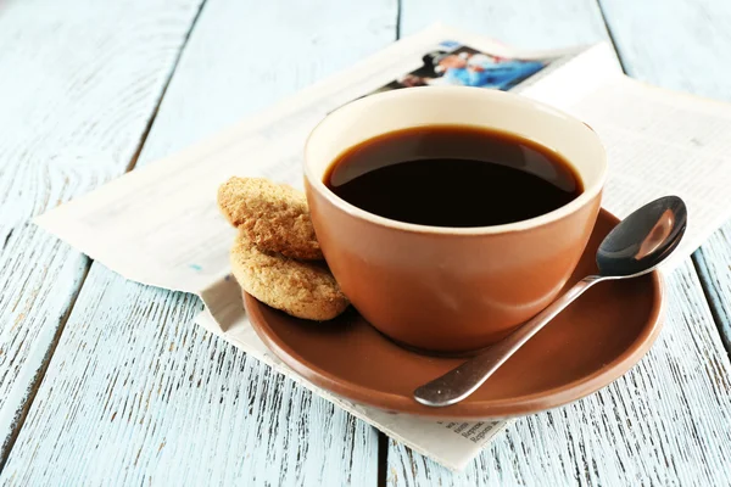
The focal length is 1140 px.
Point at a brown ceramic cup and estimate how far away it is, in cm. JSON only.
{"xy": [451, 259], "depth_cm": 36.4}
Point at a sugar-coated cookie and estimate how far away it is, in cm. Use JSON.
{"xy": [286, 281], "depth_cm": 40.4}
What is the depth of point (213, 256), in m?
0.487
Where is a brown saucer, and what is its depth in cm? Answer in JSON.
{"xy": [514, 386], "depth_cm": 37.8}
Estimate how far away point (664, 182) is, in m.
0.531
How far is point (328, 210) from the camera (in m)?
0.378
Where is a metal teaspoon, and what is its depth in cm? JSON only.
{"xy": [612, 264], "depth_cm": 41.6}
